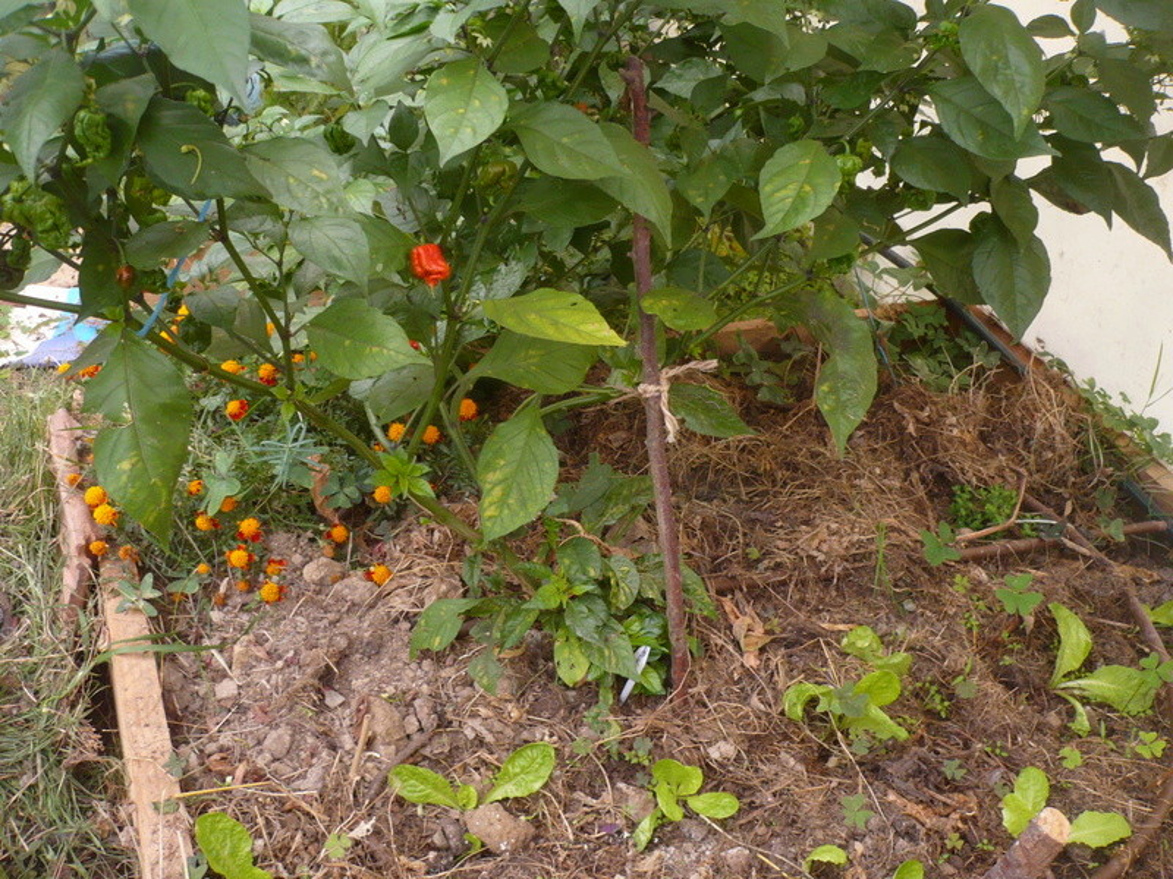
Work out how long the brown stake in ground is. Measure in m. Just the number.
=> 0.62
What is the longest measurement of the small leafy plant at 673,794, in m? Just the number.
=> 0.10
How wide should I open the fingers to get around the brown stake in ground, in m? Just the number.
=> 0.02
